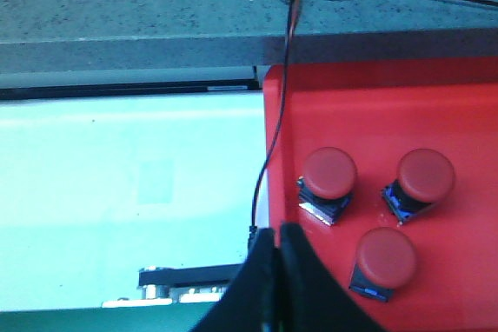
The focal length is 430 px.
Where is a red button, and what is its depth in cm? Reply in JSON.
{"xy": [328, 168], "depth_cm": 29.4}
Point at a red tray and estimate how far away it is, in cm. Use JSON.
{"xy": [480, 300], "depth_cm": 32.5}
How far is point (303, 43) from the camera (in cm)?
33.4
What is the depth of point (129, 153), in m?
0.391
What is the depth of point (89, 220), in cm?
36.5
